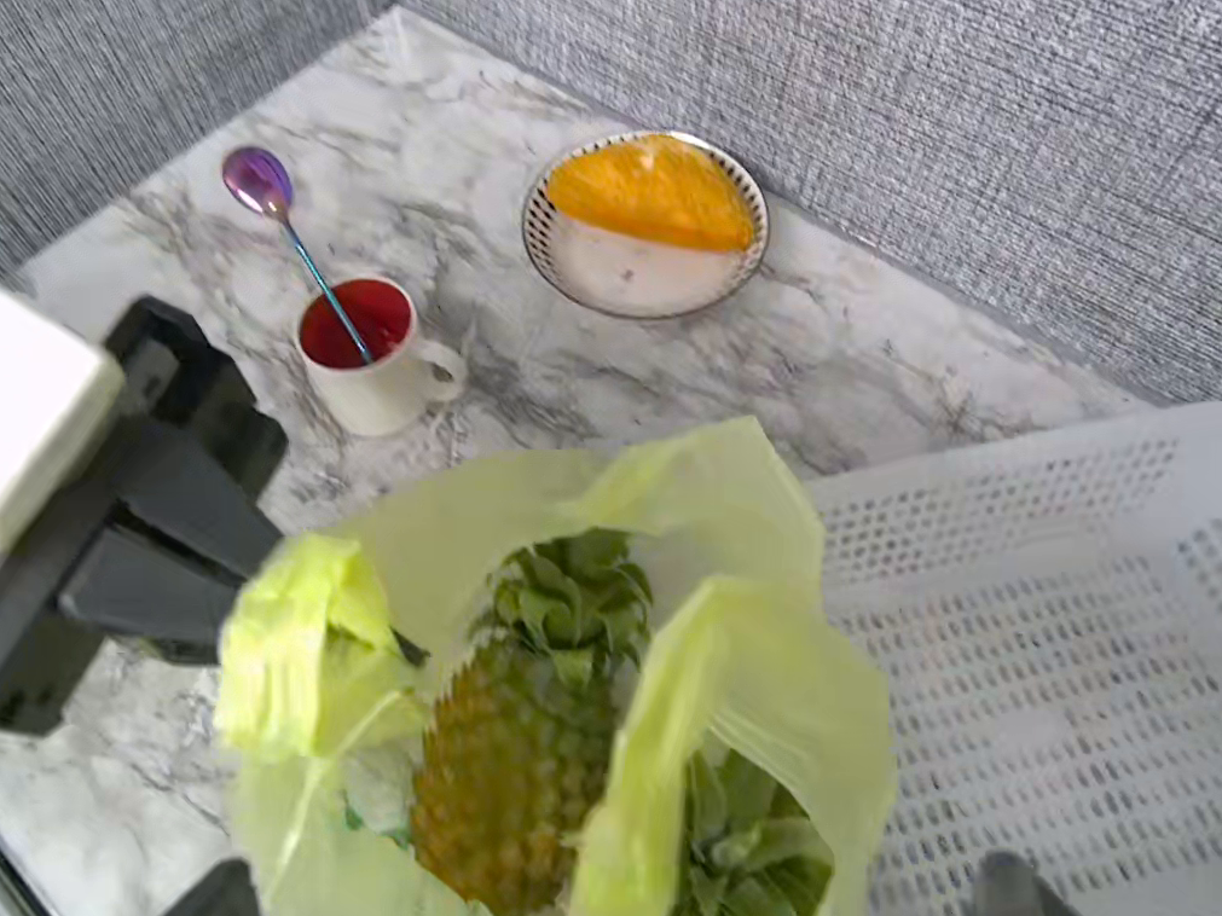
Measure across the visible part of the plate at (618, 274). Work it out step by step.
Actual span: about 20.9 cm
Edge pixels: (522, 224), (768, 224)
Apparent span = 768 - 522 = 246 px
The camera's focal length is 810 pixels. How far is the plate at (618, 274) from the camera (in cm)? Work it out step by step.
Distance from the camera = focal length * actual span / apparent span = 810 * 20.9 / 246 = 68.8 cm
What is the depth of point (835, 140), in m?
0.687
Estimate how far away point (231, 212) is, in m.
0.754
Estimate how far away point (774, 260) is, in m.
0.714
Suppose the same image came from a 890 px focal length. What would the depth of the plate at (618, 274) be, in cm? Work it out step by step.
Distance from the camera = focal length * actual span / apparent span = 890 * 20.9 / 246 = 75.6 cm
